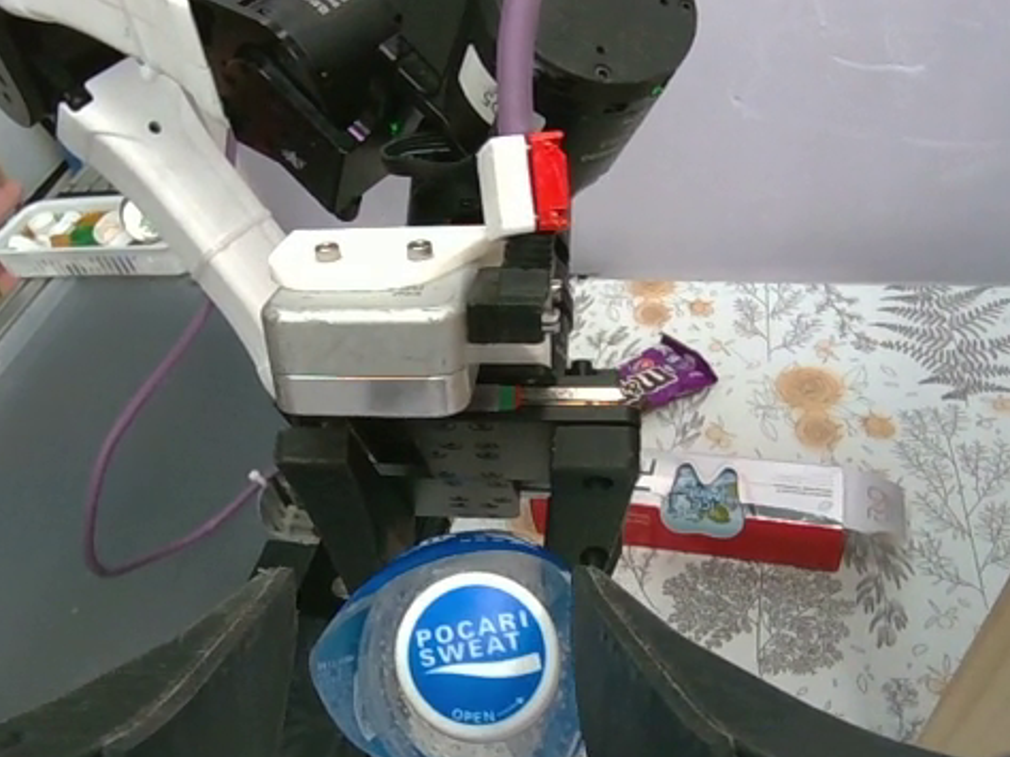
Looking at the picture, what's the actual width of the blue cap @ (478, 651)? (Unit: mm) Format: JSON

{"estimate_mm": 28}

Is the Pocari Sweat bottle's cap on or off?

The cap is on the bottle.

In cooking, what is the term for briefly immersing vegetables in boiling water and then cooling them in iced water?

Blanching

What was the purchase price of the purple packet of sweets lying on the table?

The price of the purple packet cannot be determined from the photo.

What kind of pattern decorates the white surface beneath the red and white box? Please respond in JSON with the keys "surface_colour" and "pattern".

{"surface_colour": "white", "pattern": "floral and leafy"}

